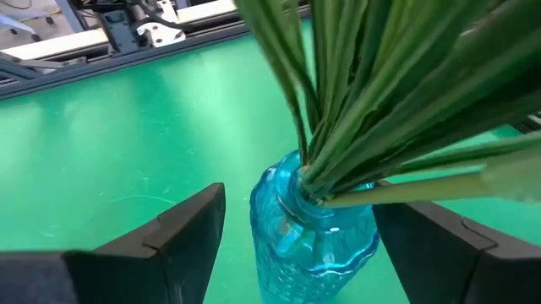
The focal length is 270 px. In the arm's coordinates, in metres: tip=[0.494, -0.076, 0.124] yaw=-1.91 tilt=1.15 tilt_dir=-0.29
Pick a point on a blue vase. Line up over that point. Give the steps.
Blue vase: at (316, 241)
Going straight down, the gripper lands at: (294, 197)
Gap right in the image ≈ 0.007 m
Gap up in the image ≈ -0.012 m
Image right, in the arm's axes = (cos(yaw), sin(yaw)) = (cos(-1.91), sin(-1.91)) = (-0.333, -0.943)
Image up, in the arm's axes = (-sin(yaw), cos(yaw)) = (0.943, -0.333)
Move = gap right × image right + gap up × image up = 0.007 × (-0.333, -0.943) + (-0.012) × (0.943, -0.333) = (-0.014, -0.003) m
Goal = tip + move = (0.494, -0.076) + (-0.014, -0.003) = (0.480, -0.079) m
Length of the move = √((-0.014)² + (-0.003)²) = 0.014 m
Lined up to begin with (within 0.02 m)? 0.014 < 0.02, so yes
